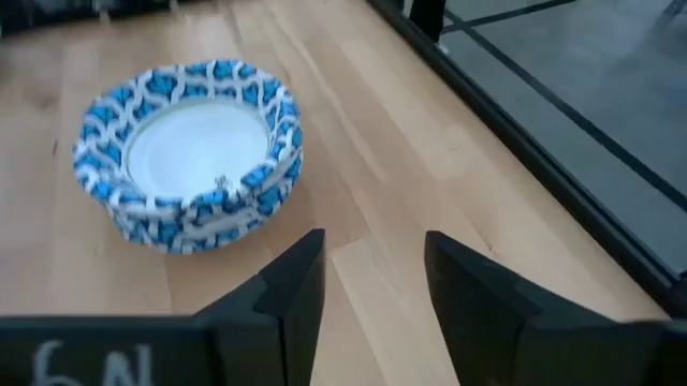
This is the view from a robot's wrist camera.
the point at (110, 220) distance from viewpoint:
13 inches.
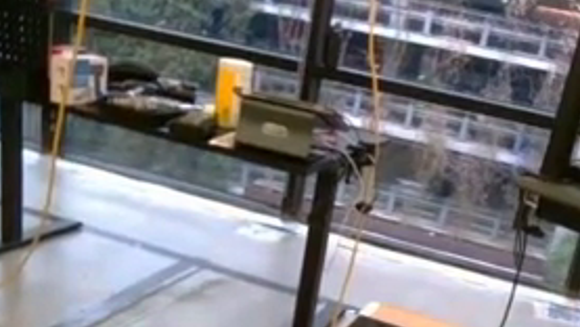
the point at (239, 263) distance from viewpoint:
121 inches.
